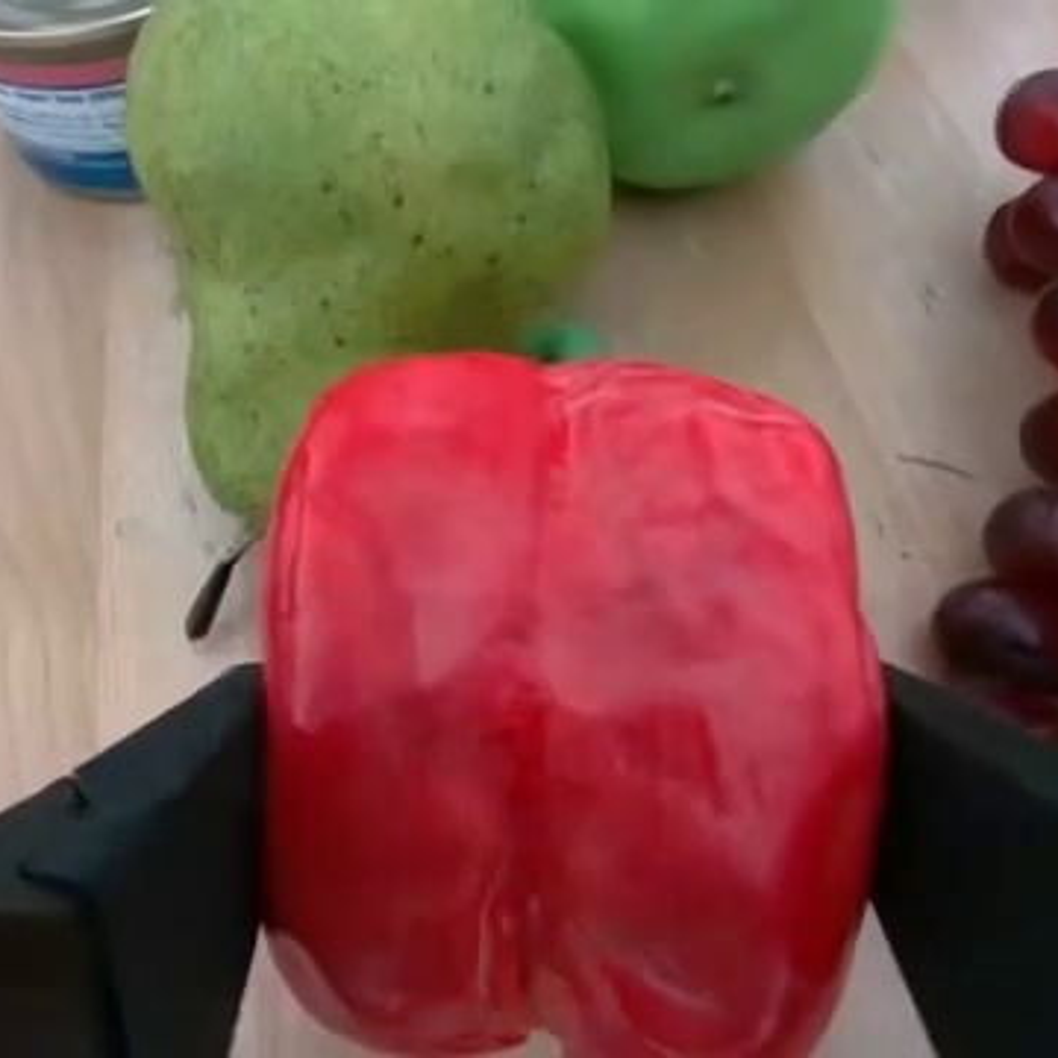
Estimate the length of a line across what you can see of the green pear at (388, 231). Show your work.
Real size ~ 7.0 cm
Opposite edges: (176, 275), (608, 187)
Size in pixels = sqrt((608 - 176)**2 + (275 - 187)**2) = 441 px
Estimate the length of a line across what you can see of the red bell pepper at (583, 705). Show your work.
Real size ~ 5.7 cm
Opposite edges: (268, 705), (883, 705)
Size in pixels = 883 - 268 = 615 px
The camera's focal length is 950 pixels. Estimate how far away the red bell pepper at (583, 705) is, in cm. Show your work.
Distance = focal length * real size / size in pixels = 950 * 5.7 / 615 = 8.8 cm
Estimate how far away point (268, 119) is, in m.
0.132
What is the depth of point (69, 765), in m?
0.155
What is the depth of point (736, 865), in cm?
8.3
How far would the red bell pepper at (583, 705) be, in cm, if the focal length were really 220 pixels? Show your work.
Distance = focal length * real size / size in pixels = 220 * 5.7 / 615 = 2.0 cm
